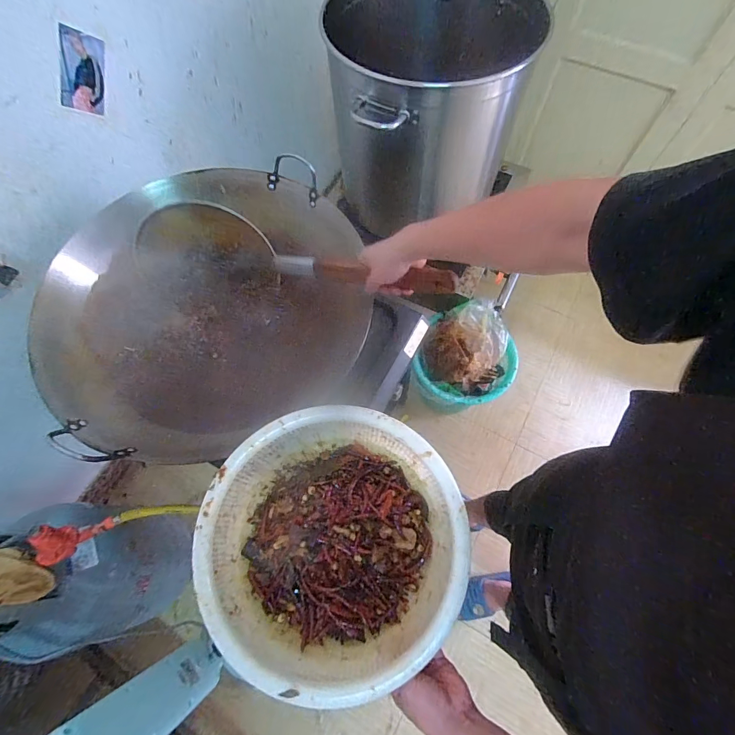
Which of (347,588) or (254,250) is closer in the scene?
(347,588)

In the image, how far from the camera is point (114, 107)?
0.748 meters

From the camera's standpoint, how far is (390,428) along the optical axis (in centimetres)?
56.2

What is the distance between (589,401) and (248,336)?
114.7 cm

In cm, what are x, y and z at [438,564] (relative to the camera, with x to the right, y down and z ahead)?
(9.8, 27.3, 53.6)

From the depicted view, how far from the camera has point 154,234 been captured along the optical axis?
696 millimetres

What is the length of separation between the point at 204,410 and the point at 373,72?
2.243 ft

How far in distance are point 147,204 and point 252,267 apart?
20.8 centimetres

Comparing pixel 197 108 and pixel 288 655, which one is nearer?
pixel 288 655

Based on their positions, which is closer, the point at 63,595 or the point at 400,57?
the point at 63,595

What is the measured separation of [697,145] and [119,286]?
149.5 cm

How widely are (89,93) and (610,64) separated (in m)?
1.323

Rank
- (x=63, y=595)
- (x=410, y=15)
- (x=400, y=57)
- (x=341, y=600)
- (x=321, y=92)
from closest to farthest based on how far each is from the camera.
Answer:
1. (x=341, y=600)
2. (x=63, y=595)
3. (x=410, y=15)
4. (x=400, y=57)
5. (x=321, y=92)

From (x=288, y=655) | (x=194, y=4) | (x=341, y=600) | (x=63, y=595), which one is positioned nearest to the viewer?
(x=288, y=655)

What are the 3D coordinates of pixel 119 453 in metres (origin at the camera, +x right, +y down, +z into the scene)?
(-0.355, 0.123, 0.551)

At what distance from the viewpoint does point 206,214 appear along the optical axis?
0.710m

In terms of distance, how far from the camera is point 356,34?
0.949 meters

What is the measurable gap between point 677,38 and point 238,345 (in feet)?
4.347

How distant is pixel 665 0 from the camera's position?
945mm

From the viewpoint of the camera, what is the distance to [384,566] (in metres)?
0.561

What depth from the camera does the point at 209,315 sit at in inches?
28.04

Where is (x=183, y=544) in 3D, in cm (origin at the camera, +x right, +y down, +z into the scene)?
(-43.4, 41.8, 90.9)

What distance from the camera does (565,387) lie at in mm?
1330
